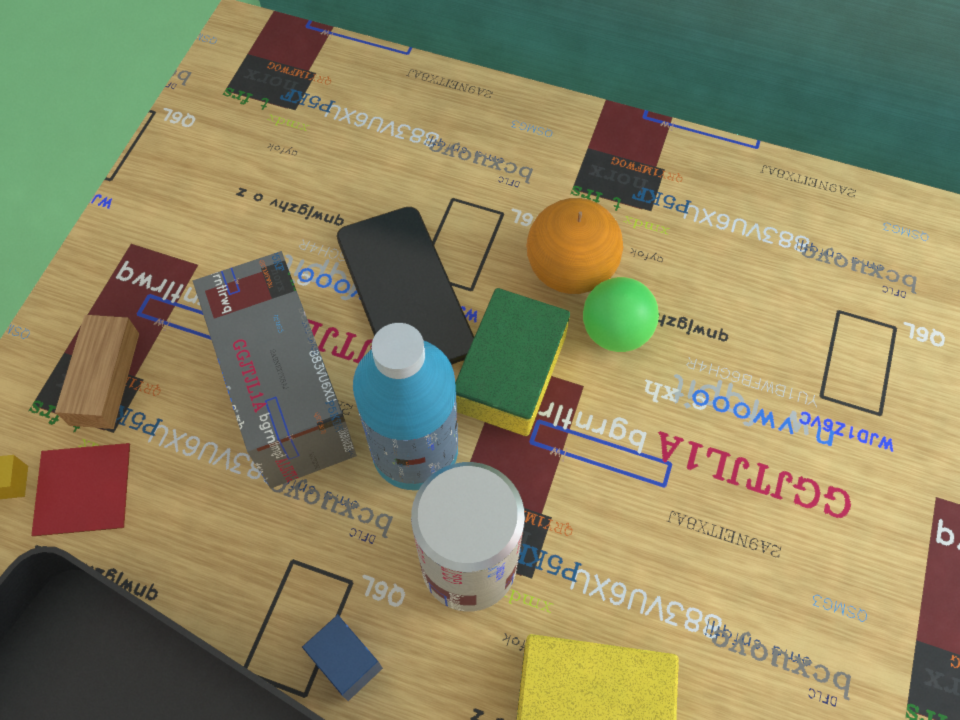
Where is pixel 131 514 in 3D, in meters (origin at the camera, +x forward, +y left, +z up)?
(0.661, 0.248, -0.110)

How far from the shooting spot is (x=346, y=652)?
58.8 centimetres

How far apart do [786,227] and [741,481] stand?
0.757 feet

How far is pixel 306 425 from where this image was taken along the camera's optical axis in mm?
609

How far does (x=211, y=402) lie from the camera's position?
700mm

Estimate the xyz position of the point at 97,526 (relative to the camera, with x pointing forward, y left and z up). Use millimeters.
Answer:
(655, 270, -118)

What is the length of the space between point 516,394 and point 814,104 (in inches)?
16.67

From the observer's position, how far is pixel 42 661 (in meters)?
0.614

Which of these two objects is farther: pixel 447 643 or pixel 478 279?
pixel 478 279

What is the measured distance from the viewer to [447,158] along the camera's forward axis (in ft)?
2.631

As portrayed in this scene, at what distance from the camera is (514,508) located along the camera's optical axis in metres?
0.538

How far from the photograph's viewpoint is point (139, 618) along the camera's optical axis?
0.626 m

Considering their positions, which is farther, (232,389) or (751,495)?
(751,495)

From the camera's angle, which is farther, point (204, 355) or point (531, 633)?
point (204, 355)

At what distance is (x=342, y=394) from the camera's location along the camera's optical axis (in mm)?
703

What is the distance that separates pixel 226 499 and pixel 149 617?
3.67 inches

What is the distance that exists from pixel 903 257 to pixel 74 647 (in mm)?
690
